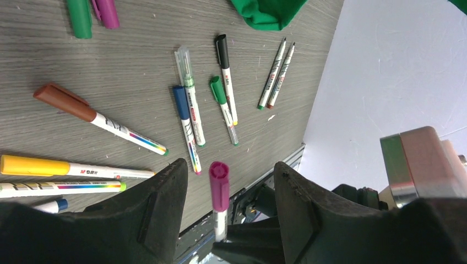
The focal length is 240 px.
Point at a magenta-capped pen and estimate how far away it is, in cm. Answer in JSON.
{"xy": [110, 24], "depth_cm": 17.6}
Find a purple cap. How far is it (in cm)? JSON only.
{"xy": [219, 168], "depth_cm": 14.2}
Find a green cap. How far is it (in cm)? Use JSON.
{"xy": [216, 82], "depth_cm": 29.9}
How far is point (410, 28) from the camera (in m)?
0.565
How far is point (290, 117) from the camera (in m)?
0.596
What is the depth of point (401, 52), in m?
0.586
